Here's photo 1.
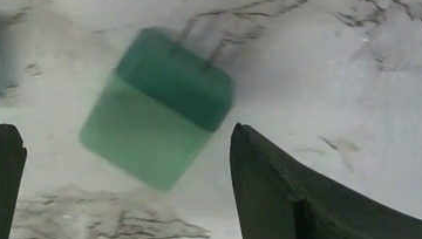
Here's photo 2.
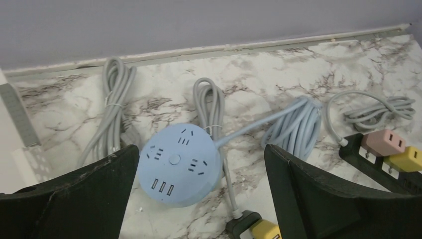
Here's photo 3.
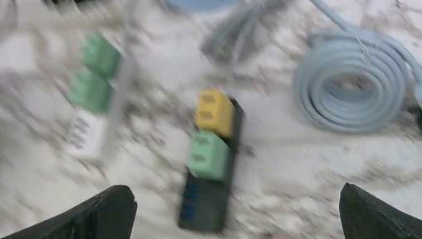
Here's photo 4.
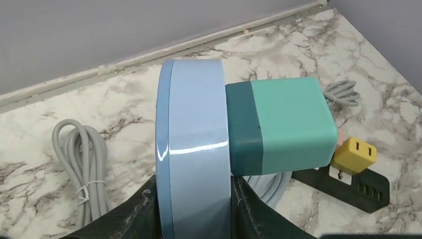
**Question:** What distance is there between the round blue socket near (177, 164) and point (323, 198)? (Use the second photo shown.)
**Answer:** 19.5 cm.

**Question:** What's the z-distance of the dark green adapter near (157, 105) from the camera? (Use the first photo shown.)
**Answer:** 17.4 cm.

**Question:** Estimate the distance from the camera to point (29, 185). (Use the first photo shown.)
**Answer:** 22.0 cm.

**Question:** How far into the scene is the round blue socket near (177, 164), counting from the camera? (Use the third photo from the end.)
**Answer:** 25.1 cm.

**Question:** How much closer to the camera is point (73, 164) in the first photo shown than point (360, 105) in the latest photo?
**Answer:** 33.4 cm.

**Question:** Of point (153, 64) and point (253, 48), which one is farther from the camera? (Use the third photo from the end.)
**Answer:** Point (253, 48).

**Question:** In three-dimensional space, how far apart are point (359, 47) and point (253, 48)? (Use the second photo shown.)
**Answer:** 28.1 cm.

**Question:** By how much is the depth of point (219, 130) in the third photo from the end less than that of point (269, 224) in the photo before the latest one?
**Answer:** 5.4 cm.

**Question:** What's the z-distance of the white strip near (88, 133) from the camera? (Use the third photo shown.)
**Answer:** 47.9 cm.

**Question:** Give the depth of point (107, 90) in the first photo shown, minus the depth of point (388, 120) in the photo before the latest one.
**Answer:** -18.8 cm.

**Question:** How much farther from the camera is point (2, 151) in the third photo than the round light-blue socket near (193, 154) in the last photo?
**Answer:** 45.5 cm.

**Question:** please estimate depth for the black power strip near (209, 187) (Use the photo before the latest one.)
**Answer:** 38.7 cm.

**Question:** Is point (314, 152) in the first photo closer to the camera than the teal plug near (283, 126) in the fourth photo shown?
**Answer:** No.

